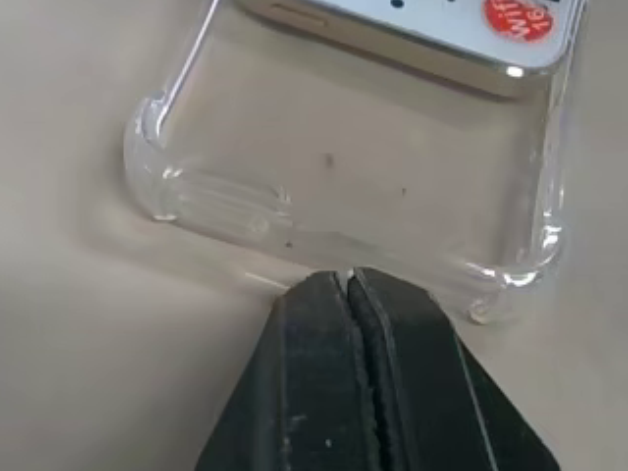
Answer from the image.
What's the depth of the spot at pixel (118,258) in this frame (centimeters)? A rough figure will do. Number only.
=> 10
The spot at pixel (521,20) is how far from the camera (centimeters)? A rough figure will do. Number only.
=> 12
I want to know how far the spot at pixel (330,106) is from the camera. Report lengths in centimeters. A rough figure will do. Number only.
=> 12
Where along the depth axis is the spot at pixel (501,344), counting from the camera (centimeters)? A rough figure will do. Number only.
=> 11
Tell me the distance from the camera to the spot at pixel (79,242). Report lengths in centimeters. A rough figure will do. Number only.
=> 10
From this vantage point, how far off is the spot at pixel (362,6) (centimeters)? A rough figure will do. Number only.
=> 12
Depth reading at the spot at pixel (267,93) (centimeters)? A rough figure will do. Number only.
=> 12
